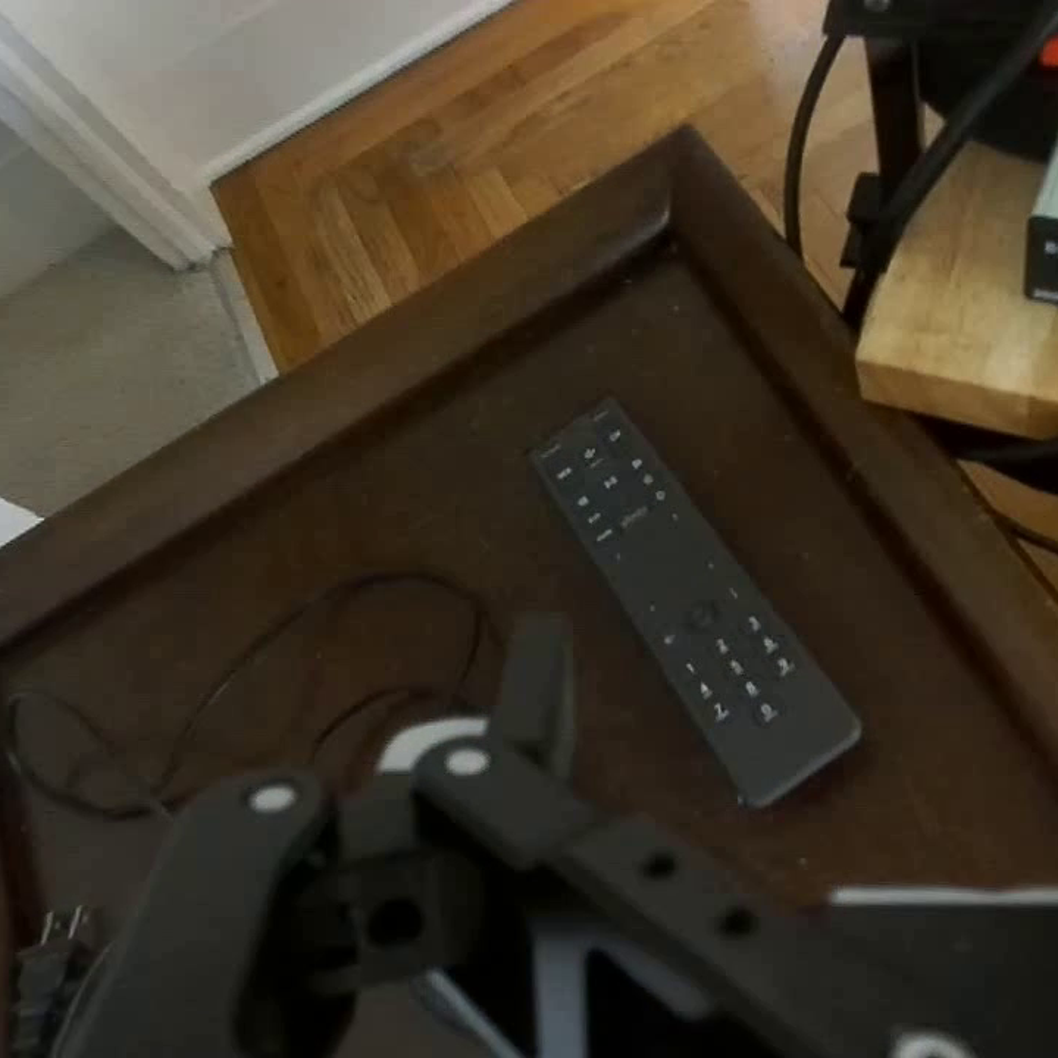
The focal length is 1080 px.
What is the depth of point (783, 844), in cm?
36.2
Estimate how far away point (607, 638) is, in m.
0.41
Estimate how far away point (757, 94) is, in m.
1.43
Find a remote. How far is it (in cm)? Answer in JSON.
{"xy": [764, 703], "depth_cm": 36.5}
